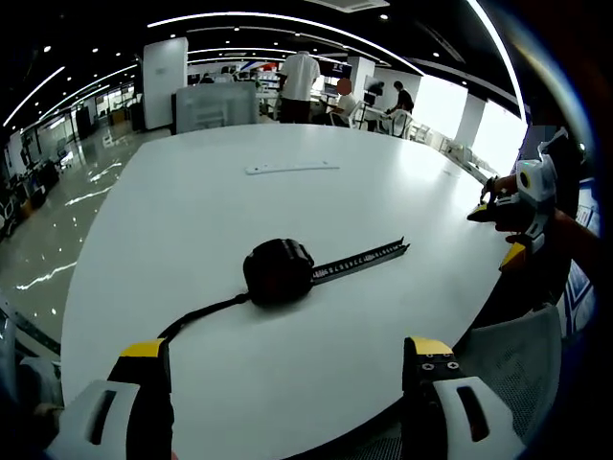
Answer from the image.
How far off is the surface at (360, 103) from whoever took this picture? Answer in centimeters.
Roughly 305.9 centimeters.
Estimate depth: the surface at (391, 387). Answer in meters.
Close to 0.188 meters.
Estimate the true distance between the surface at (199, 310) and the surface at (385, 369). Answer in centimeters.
About 25.5 centimeters, straight-line.
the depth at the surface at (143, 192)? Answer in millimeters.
Estimated at 420 millimeters.
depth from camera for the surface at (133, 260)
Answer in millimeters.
Estimated at 276 millimeters.
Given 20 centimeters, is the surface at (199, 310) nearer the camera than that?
No
